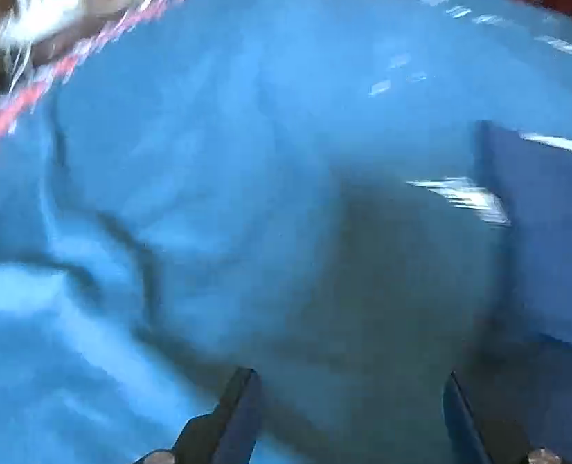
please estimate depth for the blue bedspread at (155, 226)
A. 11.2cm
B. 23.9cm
B.
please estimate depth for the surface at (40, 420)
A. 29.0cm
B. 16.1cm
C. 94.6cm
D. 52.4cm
B.
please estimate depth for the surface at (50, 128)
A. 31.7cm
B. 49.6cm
A.
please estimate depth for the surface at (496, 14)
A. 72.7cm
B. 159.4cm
A.
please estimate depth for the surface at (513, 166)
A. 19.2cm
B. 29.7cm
B.
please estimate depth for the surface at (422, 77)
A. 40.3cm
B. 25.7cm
A.
